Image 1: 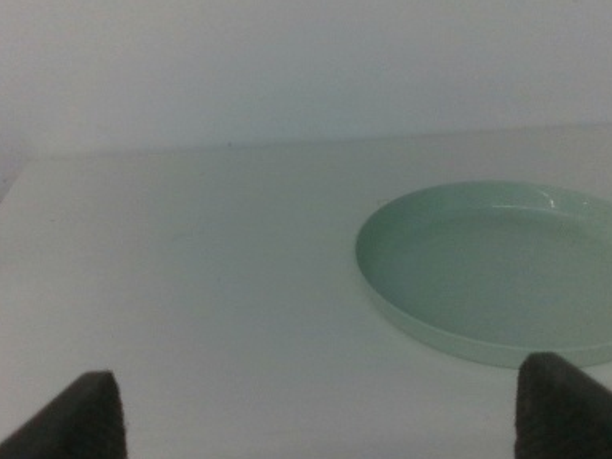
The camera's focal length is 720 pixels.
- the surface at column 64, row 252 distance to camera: 49 centimetres.
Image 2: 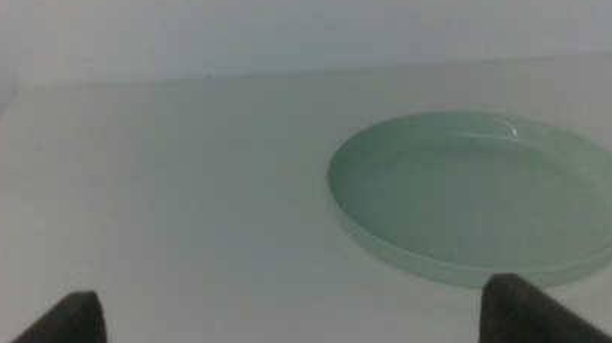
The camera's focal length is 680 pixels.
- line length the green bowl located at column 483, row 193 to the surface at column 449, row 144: 7 centimetres.
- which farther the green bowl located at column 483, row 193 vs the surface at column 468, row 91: The surface at column 468, row 91.
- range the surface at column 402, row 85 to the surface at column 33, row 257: 34 centimetres.
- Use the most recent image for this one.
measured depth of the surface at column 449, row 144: 50 centimetres.
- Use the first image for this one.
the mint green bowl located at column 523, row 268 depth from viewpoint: 44 centimetres.
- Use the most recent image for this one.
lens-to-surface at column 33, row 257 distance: 40 centimetres.
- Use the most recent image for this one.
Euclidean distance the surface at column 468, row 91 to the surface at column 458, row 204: 18 centimetres.
